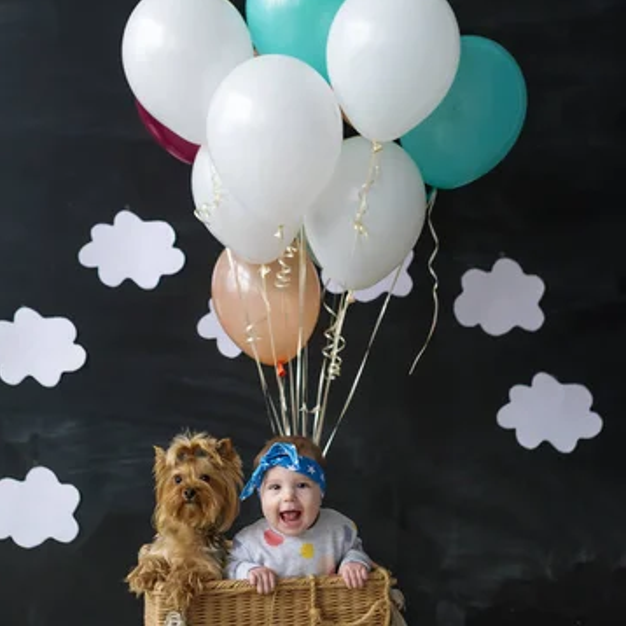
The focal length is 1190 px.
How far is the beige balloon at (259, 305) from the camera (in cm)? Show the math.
Edges: (286, 250), (286, 363)
True span ~ 24.3 cm
Span in the image = 363 - 250 = 113 px
Depth = focal length * true span / span in the image = 1190 * 24.3 / 113 = 255.9 cm
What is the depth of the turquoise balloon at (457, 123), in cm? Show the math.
Edges: (509, 52), (430, 187)
True span ~ 32.4 cm
Span in the image = sqrt((509 - 430)**2 + (187 - 52)**2) = 156 px
Depth = focal length * true span / span in the image = 1190 * 32.4 / 156 = 247.2 cm
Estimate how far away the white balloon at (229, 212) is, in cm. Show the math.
Edges: (192, 166), (285, 249)
True span ~ 24.4 cm
Span in the image = sqrt((285 - 192)**2 + (249 - 166)**2) = 125 px
Depth = focal length * true span / span in the image = 1190 * 24.4 / 125 = 232.3 cm
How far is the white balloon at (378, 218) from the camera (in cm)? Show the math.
Edges: (359, 137), (359, 292)
True span ~ 30.2 cm
Span in the image = 292 - 137 = 155 px
Depth = focal length * true span / span in the image = 1190 * 30.2 / 155 = 231.9 cm
